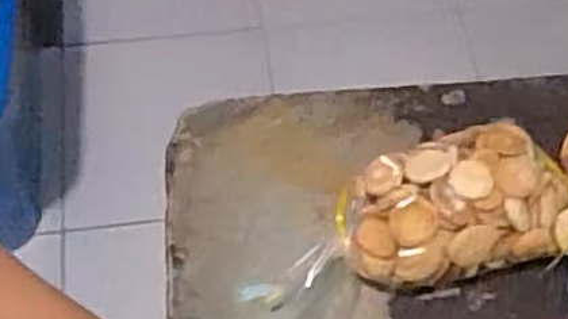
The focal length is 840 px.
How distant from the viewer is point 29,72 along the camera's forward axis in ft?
4.583

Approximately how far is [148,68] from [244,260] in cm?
112.2

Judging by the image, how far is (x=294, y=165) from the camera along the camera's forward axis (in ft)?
2.240

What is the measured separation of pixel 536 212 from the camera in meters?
0.600

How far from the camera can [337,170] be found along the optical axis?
0.679 meters

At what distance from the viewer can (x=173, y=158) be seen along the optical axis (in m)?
0.684

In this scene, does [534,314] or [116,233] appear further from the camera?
[116,233]

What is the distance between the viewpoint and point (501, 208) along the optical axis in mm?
590

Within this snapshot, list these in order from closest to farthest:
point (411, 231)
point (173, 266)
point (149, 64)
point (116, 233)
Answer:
1. point (411, 231)
2. point (173, 266)
3. point (116, 233)
4. point (149, 64)

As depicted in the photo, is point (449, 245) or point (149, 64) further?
point (149, 64)

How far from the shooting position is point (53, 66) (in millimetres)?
1556

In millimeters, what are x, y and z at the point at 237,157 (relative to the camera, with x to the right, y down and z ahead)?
(-38, -2, 684)

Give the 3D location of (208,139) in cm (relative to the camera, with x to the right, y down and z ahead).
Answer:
(-6.1, -1.6, 69.1)

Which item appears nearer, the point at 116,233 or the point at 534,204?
the point at 534,204

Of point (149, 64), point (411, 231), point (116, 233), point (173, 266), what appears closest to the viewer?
point (411, 231)

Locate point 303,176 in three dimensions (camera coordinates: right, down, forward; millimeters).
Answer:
(16, 14, 678)

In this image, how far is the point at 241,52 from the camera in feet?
5.651

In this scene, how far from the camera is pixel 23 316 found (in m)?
0.422

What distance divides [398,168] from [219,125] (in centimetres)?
17.5

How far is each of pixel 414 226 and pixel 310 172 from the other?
0.128 metres

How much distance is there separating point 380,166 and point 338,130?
117mm

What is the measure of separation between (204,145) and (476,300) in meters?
0.246

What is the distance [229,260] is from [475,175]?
19.4 cm
